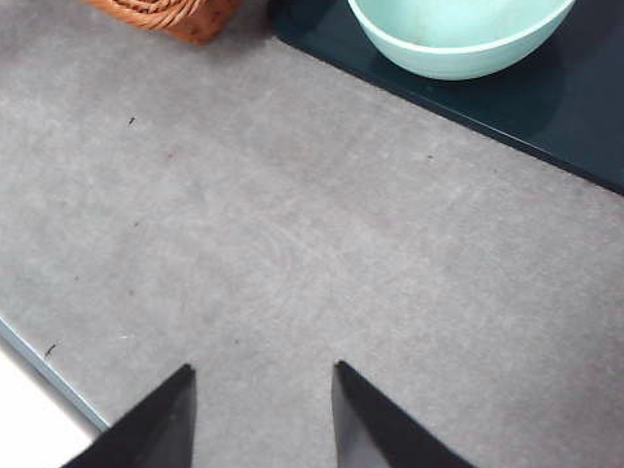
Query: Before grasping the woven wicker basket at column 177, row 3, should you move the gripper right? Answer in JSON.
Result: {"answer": false}
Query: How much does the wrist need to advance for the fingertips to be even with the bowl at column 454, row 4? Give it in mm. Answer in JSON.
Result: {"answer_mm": 271}
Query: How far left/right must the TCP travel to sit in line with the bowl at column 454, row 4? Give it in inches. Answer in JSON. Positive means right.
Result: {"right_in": 4.5}
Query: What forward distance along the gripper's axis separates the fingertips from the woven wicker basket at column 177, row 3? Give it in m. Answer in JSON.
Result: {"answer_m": 0.256}
